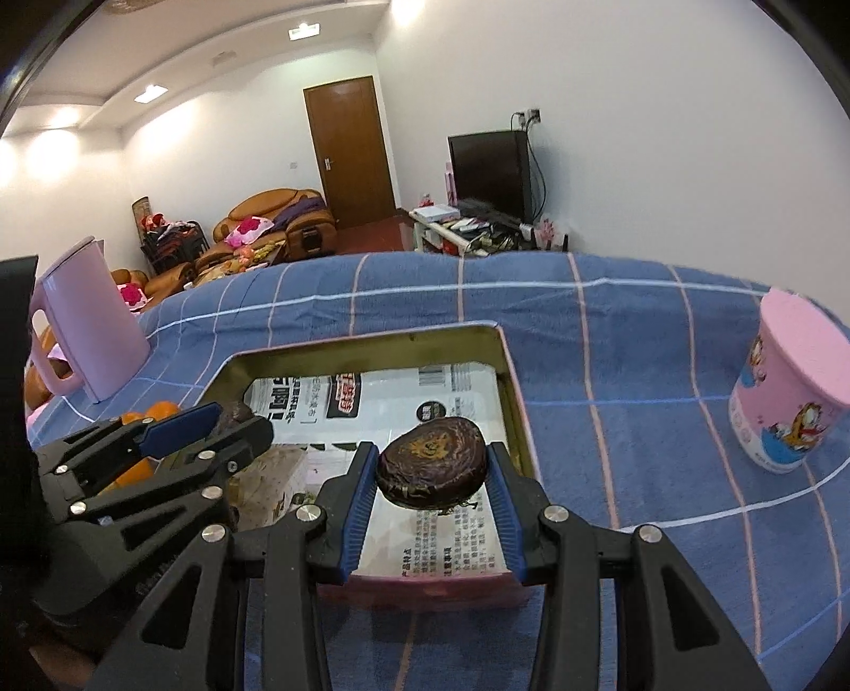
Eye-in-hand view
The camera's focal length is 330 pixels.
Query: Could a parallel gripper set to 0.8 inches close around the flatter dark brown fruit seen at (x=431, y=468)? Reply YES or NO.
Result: NO
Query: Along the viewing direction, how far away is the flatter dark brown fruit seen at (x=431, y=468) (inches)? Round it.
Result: 4 inches
